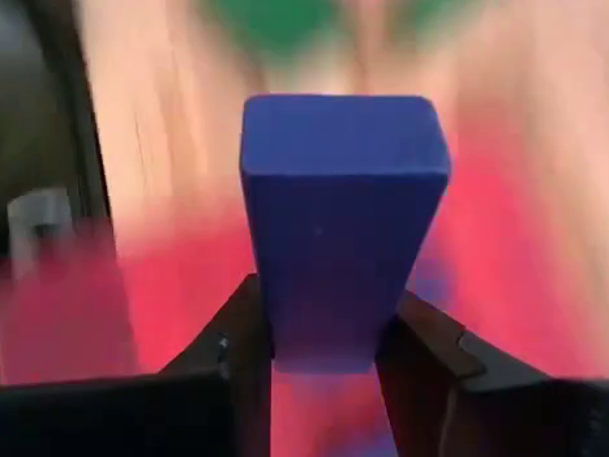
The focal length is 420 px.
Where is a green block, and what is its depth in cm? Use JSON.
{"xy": [274, 18], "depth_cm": 22.5}
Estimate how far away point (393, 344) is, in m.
0.083
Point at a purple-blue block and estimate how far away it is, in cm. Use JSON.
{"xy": [347, 158], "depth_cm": 5.3}
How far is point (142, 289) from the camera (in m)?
0.213
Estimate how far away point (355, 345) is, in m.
0.090
